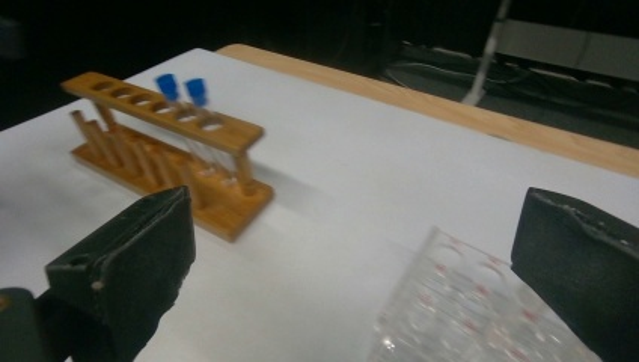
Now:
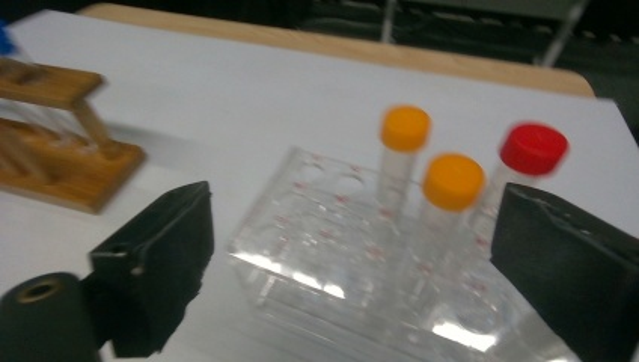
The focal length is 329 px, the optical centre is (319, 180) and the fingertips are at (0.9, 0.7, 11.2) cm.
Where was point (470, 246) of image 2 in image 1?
out of view
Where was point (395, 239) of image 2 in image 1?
[538, 344]
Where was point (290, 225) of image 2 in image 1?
[433, 307]
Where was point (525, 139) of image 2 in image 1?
out of view
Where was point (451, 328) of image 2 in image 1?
out of view
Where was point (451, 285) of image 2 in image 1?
out of view
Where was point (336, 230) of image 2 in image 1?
[478, 321]
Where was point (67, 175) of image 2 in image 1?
[213, 203]
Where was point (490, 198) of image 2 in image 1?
out of view
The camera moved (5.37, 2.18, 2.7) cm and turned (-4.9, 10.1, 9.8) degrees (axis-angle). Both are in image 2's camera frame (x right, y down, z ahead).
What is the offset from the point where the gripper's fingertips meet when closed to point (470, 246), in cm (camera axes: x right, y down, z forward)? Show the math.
Same point in image 1: out of view, so can't triangulate
Depth ≈ 15.5 cm
Right of the camera = (x − centre x) × depth / focal length = (470 − 319) × 15.5 / 329 = 7.1 cm
Down from the camera = (y − centre y) × depth / focal length = (246 − 180) × 15.5 / 329 = 3.1 cm
From the fingertips = (right, down, depth) − fingertips = (7.1, 3.1, 15.5) − (0.9, 0.7, 11.2) = (6.2, 2.4, 4.3) cm
Between the fingers? no
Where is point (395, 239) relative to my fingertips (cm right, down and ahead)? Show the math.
Same point in image 1: (538, 344)
Lens distortion: small
With the camera's turn undone = (538, 344) rotated by (4.9, -10.1, -9.8) degrees = (476, 267)
Parallax in x = 476 − 395 = 81 px
Pixels from centre = 476 − 319 = 157 px
Depth = (focal length × move right − pixels from centre × move ahead) / parallax = (329 × 5.37 − 157 × 2.7) / 81 = (1766.73 − 423.9) / 81 = 1342.83 / 81 = 16.6 cm
Right of the camera = (x − centre x) × depth / focal length = (395 − 319) × 16.6 / 329 = 3.8 cm
Down from the camera = (y − centre y) × depth / focal length = (239 − 180) × 16.6 / 329 = 3.0 cm
From the fingertips = (right, down, depth) − fingertips = (3.8, 3.0, 16.6) − (0.9, 0.7, 11.2) = (2.9, 2.3, 5.4) cm
Between the fingers? no
